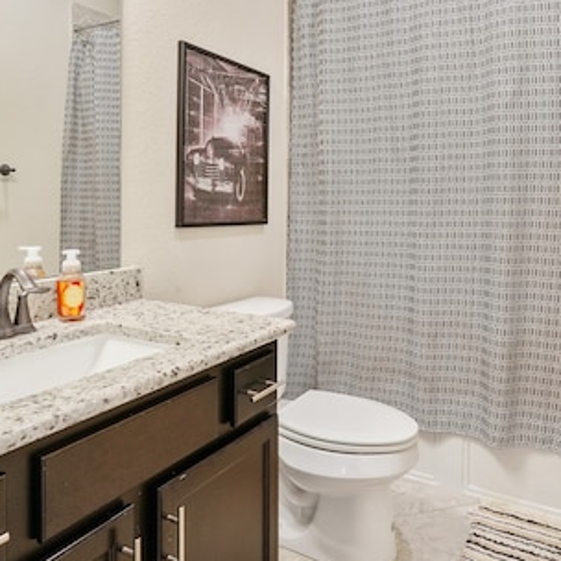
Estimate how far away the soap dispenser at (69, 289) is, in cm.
134.8
